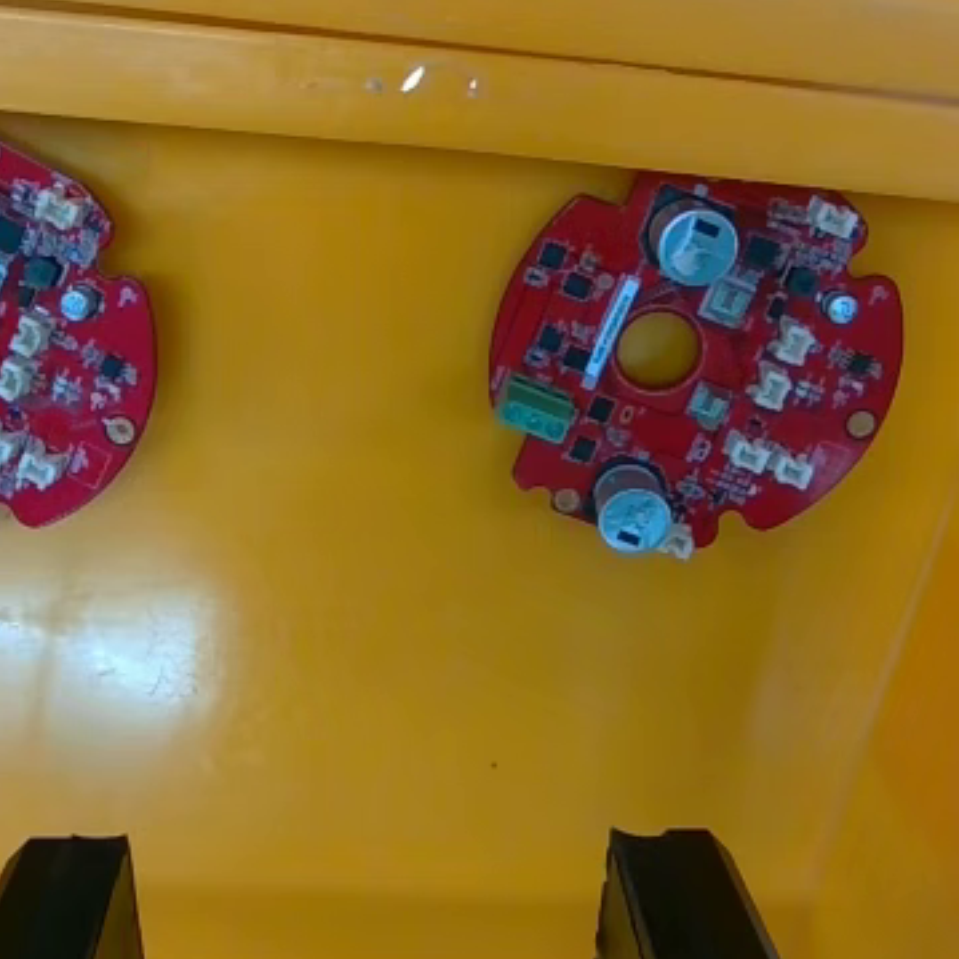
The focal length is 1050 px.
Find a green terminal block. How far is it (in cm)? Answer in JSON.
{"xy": [524, 407], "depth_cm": 23.1}
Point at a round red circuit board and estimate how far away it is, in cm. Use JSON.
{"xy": [789, 372], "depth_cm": 23.6}
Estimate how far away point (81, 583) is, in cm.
26.3
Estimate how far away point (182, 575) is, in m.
0.26
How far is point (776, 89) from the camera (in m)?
0.16
